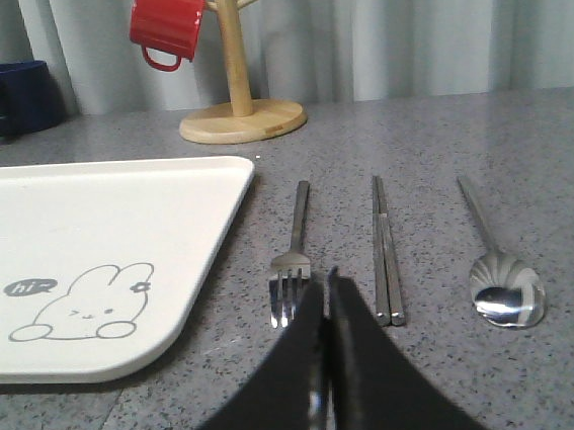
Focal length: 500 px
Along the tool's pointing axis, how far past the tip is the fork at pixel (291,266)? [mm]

150

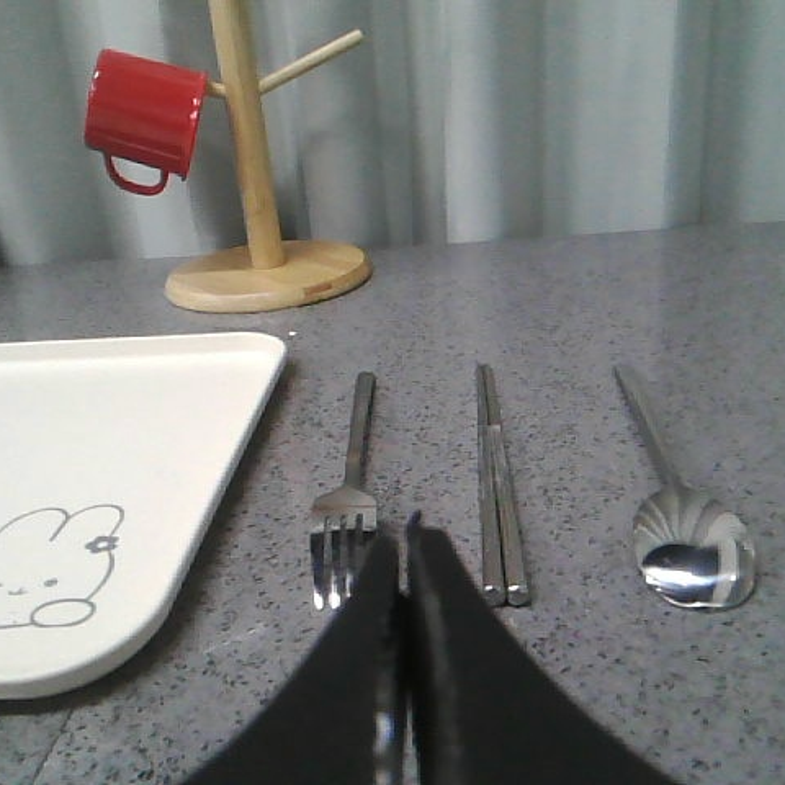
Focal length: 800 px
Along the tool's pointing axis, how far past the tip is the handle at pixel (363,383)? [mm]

284

